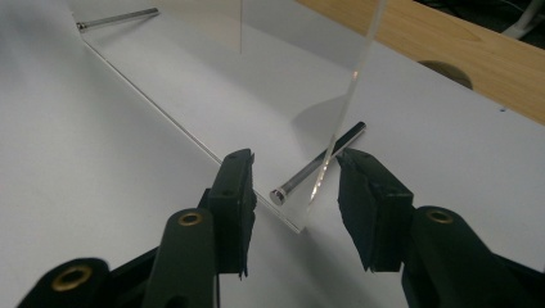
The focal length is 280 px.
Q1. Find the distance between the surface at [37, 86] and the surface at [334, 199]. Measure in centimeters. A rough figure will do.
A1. 23 centimeters.

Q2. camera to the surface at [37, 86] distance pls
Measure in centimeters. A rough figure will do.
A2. 21 centimeters.

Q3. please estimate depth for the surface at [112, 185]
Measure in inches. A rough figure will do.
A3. 6 inches.

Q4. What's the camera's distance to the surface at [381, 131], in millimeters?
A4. 158 millimeters.

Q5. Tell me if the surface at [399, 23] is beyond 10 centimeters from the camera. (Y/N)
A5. Y.

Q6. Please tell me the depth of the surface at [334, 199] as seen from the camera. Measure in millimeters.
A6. 138 millimeters.

